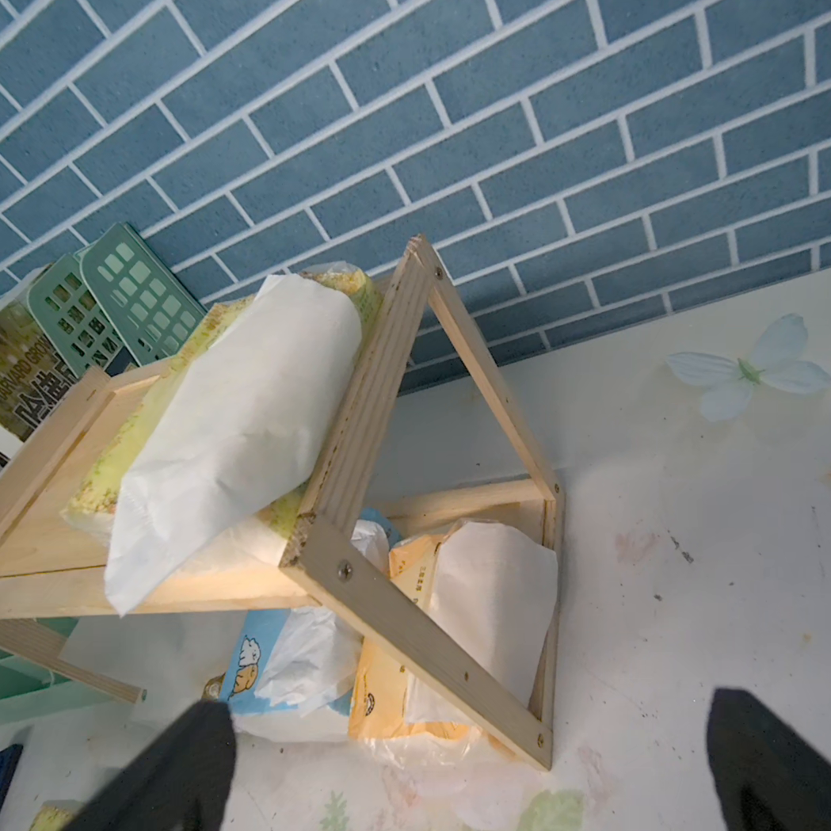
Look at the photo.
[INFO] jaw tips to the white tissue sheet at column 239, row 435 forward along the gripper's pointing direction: 90 millimetres
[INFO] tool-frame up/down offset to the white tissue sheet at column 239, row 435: up by 3 millimetres
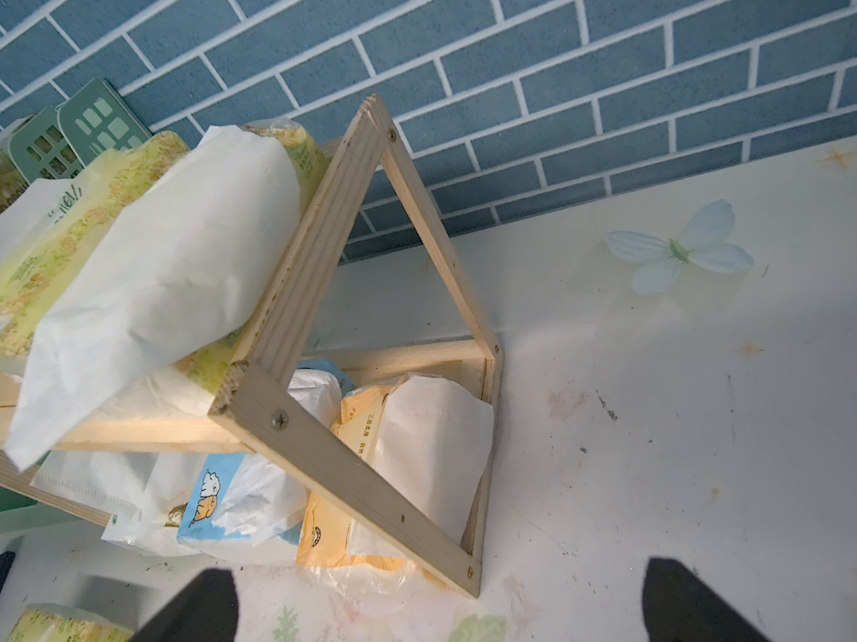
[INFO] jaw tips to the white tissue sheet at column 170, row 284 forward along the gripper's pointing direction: 68 millimetres
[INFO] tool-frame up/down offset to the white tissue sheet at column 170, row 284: up by 34 millimetres
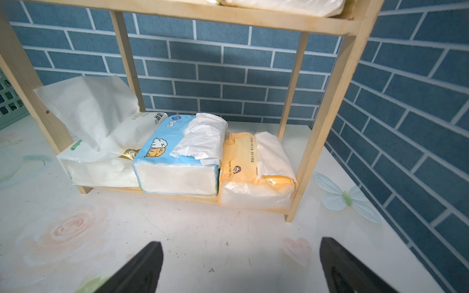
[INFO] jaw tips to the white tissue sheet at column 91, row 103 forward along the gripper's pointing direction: 155 millimetres
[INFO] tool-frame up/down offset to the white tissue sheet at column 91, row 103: up by 45 millimetres
